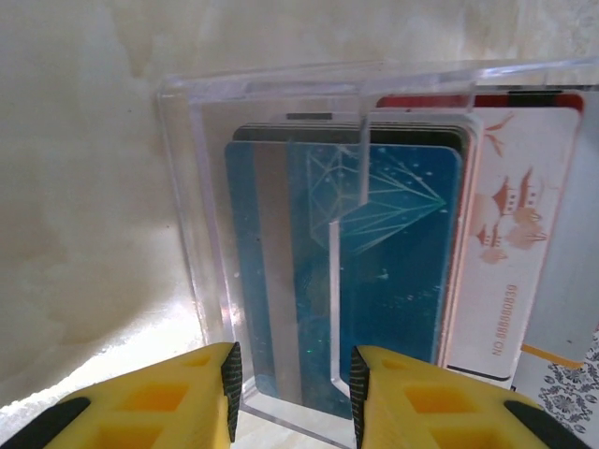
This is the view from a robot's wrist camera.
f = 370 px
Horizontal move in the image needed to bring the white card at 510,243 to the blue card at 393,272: left.
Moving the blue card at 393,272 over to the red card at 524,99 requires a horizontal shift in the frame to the right.
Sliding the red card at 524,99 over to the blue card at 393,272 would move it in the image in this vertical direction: down.
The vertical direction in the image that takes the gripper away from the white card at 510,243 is down.
